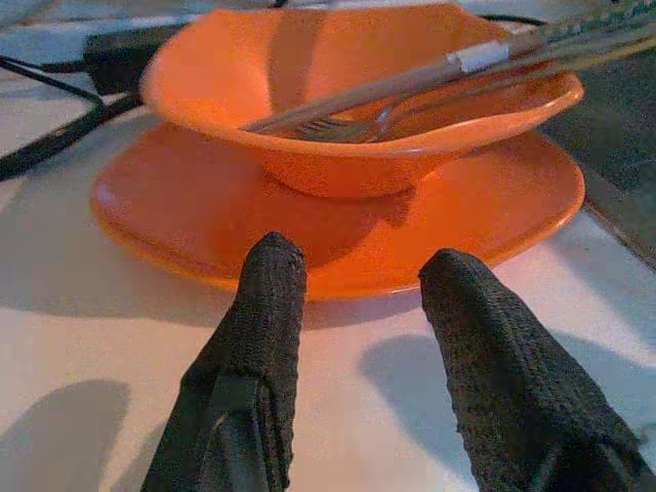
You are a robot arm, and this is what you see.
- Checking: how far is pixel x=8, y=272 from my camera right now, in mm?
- The camera is separated from pixel x=8, y=272 by 187 mm.
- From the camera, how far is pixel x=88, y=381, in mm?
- Pixel x=88, y=381 has a depth from the camera of 146 mm.
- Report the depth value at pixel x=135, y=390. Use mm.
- The depth of pixel x=135, y=390 is 143 mm.
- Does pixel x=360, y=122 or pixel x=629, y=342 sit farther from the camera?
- Of pixel x=360, y=122 and pixel x=629, y=342, the one sitting further away is pixel x=360, y=122.
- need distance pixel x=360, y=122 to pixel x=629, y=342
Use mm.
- A string stretched from pixel x=360, y=122 to pixel x=629, y=342 would measure 154 mm.
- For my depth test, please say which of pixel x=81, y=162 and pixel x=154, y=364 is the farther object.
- Checking pixel x=81, y=162 against pixel x=154, y=364, the farther from the camera turns out to be pixel x=81, y=162.
